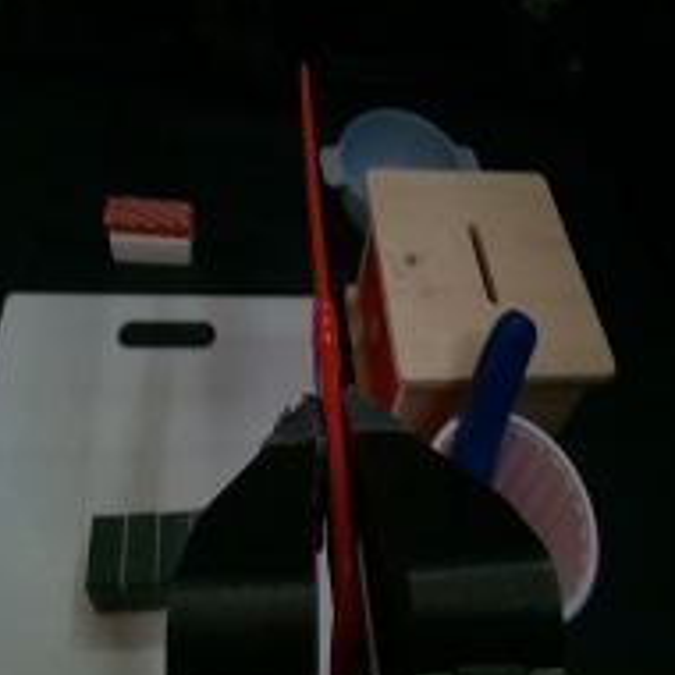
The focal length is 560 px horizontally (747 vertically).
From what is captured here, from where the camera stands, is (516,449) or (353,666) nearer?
(353,666)

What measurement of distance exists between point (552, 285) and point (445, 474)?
334mm

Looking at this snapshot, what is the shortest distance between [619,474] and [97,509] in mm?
409

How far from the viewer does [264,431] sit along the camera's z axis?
0.432m

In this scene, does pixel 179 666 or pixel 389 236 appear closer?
pixel 179 666

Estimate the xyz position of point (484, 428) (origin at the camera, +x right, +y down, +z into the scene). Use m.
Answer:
(0.084, 0.039, 0.321)

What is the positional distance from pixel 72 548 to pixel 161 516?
0.070 m

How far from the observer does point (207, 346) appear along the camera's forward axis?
465mm

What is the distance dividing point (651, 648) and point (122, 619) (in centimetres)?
36.2

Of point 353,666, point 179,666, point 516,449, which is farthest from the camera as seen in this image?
point 516,449

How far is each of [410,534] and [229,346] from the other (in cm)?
40.2

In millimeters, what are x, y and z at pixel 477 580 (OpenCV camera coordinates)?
(18, 24, 73)

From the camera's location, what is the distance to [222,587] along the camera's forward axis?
0.234 ft

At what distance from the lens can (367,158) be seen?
60.6 cm

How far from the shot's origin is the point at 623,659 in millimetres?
386

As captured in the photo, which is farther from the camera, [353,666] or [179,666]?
[353,666]

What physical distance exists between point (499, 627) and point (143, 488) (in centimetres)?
36.5

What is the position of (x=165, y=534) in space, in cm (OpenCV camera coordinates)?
(-11.1, 9.5, 34.9)

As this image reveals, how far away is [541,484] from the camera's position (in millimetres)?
346

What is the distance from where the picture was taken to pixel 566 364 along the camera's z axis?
36.6 cm

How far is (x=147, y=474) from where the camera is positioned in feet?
1.315

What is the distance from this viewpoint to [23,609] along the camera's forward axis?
34.2 cm

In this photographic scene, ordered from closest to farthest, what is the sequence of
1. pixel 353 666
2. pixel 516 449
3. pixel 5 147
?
pixel 353 666, pixel 516 449, pixel 5 147
